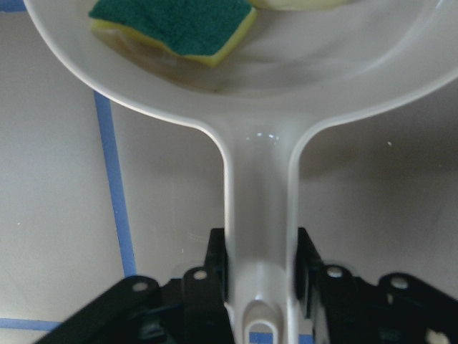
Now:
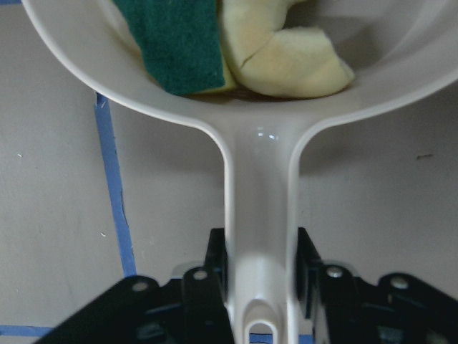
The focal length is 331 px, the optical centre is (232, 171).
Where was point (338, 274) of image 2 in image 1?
on the gripper
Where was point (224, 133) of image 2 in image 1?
moved
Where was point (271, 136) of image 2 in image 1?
moved
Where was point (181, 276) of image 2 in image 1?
on the gripper
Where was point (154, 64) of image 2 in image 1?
out of view
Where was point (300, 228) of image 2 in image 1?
on the gripper
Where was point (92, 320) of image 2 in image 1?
on the gripper
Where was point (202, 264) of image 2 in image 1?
on the gripper
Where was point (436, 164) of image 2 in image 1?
out of view
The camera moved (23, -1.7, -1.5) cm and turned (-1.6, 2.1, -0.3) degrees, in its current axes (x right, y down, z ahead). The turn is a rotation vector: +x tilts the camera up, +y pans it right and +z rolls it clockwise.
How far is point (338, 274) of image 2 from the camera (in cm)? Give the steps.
In image 1: it moves with the camera, so can't triangulate
Depth: about 10.7 cm
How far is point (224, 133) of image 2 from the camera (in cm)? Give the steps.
In image 1: it moved, so can't triangulate
Depth: about 14.1 cm
